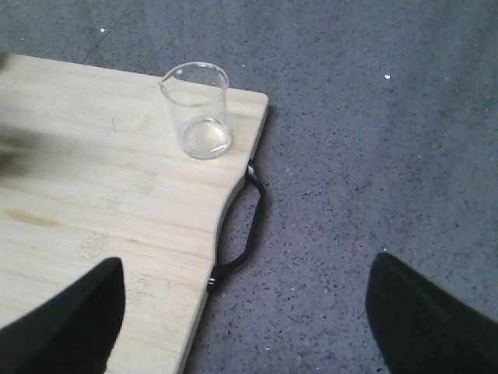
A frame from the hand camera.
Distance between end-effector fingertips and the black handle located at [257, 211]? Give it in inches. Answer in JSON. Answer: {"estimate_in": 6.6}
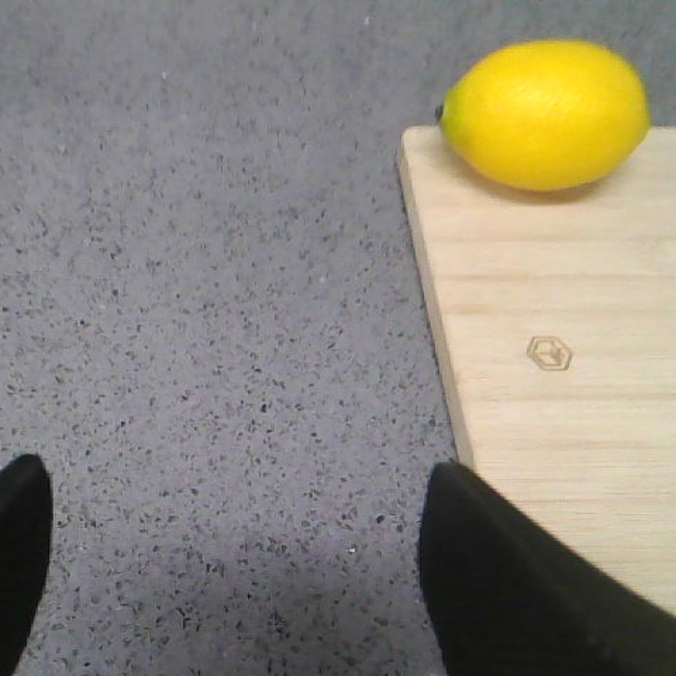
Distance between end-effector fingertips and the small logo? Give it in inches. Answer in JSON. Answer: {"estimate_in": 8.2}
